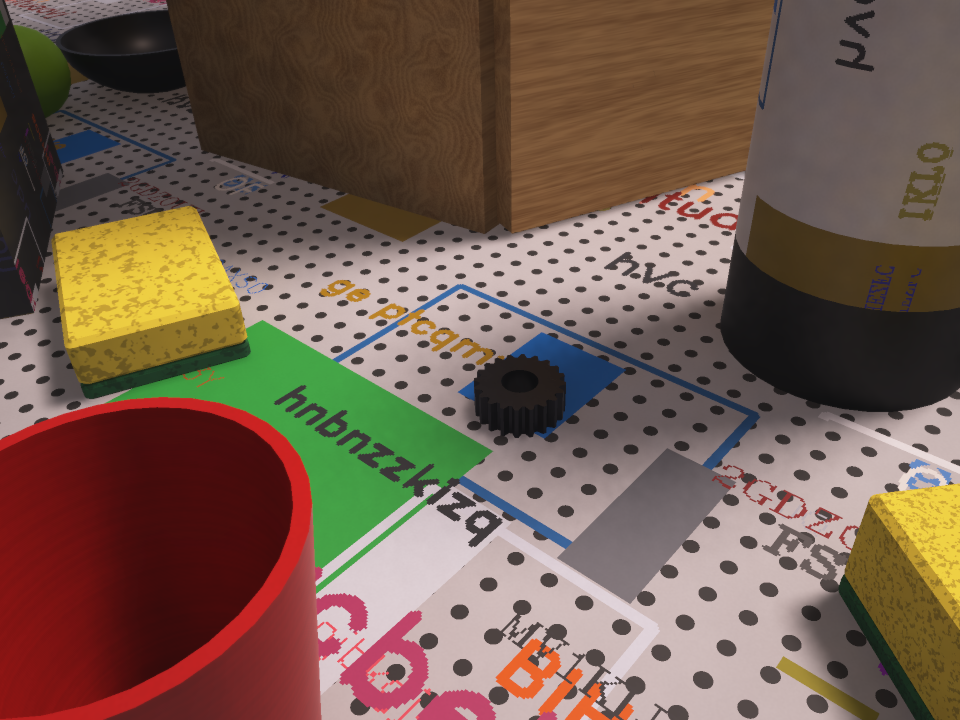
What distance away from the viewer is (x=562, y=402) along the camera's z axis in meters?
0.276

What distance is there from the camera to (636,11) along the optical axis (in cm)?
35.4

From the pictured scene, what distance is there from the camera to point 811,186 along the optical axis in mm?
250

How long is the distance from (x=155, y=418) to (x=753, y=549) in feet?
0.538

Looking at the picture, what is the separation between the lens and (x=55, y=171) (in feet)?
1.453

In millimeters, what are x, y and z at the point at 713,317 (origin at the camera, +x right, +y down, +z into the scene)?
(92, -17, 329)

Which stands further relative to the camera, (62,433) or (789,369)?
(789,369)

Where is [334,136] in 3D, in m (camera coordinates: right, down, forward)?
(-0.073, -0.112, 0.416)

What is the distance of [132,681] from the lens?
0.179 m

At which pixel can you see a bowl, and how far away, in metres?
(126, 40), 0.610 metres

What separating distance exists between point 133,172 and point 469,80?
218mm

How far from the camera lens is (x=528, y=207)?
1.250ft

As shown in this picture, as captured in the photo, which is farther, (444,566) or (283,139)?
(283,139)

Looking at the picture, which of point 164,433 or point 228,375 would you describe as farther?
point 228,375

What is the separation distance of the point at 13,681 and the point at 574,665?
122 millimetres

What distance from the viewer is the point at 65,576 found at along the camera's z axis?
0.161 m

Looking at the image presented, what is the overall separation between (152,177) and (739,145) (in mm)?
312

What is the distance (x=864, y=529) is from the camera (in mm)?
204
